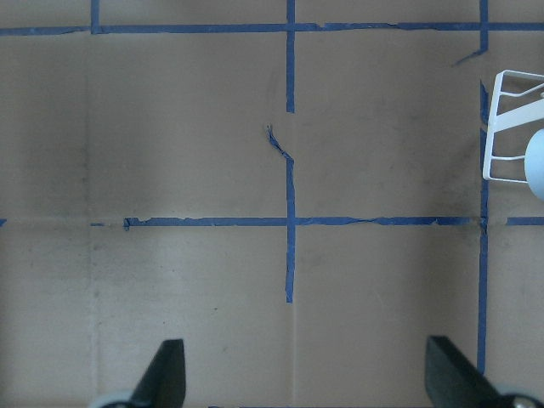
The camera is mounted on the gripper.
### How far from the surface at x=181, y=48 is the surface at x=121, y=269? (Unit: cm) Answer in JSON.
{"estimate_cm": 29.1}

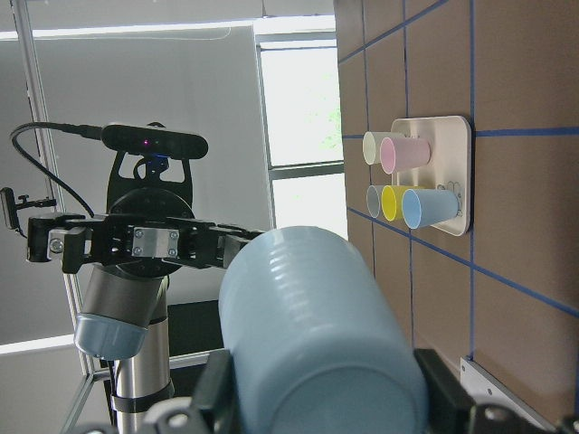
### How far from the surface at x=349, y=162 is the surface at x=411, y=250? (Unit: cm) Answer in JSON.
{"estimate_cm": 46.5}

